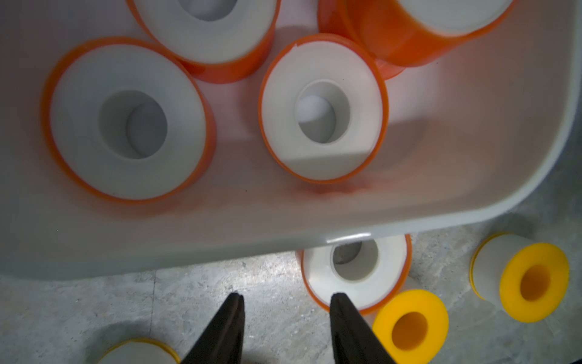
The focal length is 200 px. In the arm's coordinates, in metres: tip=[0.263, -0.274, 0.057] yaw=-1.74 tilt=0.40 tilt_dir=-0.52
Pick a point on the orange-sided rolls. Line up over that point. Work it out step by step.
Orange-sided rolls: pixel (125, 119)
Going straight down, the gripper lands at: (276, 252)
Error right in the image ≈ -0.086 m
Error up in the image ≈ 0.083 m
Image right, in the arm's axes = (cos(yaw), sin(yaw)) = (cos(-1.74), sin(-1.74)) = (-0.168, -0.986)
Image up, in the arm's axes = (-sin(yaw), cos(yaw)) = (0.986, -0.168)
Move = error right × image right + error up × image up = -0.086 × (-0.168, -0.986) + 0.083 × (0.986, -0.168) = (0.096, 0.071) m
New position = tip + move = (0.263, -0.274) + (0.096, 0.071) = (0.359, -0.203) m
Length of the move = √(0.096² + 0.071²) = 0.119 m
Lined up already (within 0.02 m)? 0.119 ≥ 0.02, so no
